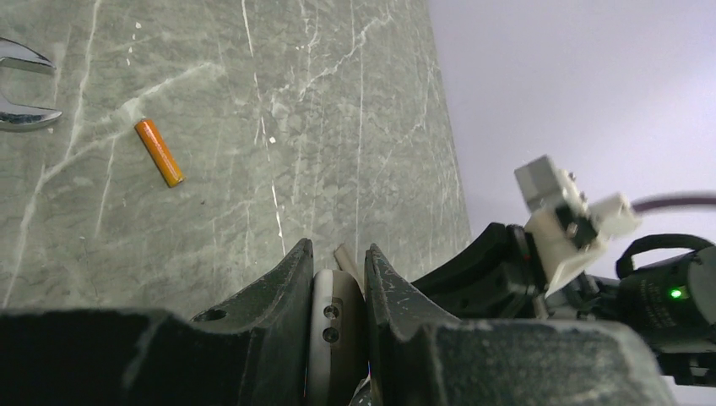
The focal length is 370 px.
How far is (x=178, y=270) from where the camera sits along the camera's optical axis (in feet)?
0.767

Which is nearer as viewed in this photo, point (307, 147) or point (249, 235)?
point (249, 235)

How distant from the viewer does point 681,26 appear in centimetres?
64.6

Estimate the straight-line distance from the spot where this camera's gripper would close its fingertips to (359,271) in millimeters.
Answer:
263

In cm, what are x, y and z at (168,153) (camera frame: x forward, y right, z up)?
(23.2, -12.1, 3.3)

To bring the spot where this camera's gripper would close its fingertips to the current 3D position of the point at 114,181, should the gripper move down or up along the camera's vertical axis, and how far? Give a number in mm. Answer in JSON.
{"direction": "up", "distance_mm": 31}

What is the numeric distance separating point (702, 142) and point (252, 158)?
2.551 feet

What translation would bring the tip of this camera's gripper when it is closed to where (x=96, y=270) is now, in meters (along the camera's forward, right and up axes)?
(0.046, -0.135, -0.018)

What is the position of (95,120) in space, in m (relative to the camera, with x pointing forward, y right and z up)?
(0.208, -0.150, 0.049)

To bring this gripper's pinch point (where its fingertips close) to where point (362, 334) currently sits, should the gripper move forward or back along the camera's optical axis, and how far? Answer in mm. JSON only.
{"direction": "back", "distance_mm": 37}

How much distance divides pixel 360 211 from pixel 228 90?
0.666ft

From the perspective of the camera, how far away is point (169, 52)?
0.255 metres

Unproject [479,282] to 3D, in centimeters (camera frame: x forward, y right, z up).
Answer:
(25.8, 8.7, -5.5)

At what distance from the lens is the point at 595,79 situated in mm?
714

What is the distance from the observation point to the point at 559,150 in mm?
751

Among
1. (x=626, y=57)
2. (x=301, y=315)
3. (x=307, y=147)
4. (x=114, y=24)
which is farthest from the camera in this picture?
(x=626, y=57)

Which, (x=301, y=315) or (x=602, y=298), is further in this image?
(x=602, y=298)

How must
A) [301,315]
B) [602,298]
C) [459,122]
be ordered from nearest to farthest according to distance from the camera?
[301,315] → [602,298] → [459,122]

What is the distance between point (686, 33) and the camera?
25.33 inches

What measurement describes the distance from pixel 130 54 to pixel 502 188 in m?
0.750

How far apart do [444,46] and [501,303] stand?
2.558 ft

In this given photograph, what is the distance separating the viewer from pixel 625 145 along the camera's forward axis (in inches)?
27.30

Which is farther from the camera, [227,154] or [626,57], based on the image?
[626,57]

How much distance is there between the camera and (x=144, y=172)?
0.741ft

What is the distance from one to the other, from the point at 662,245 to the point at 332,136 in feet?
1.019

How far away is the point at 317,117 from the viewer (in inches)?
15.50

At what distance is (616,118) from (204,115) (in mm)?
758
